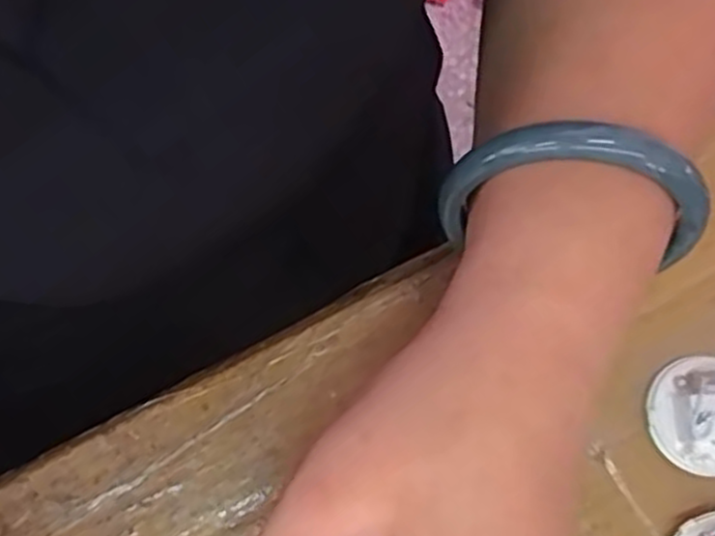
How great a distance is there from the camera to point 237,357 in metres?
0.256

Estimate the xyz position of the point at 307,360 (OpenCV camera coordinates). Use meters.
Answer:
(-0.018, 0.033, 0.254)

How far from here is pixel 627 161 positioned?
0.660 ft

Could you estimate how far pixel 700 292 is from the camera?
272 mm

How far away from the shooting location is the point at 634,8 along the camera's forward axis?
9.28 inches

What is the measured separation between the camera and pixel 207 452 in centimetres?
24.3

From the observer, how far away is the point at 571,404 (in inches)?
7.23

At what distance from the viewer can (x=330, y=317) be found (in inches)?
10.26

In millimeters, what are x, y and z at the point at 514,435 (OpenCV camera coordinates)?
(35, 40, 174)

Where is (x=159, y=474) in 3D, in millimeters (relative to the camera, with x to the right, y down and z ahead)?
(-67, 70, 240)

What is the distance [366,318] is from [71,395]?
53.7cm

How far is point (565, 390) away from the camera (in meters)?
0.183

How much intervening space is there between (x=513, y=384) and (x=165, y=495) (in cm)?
12.6

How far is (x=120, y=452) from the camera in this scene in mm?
241
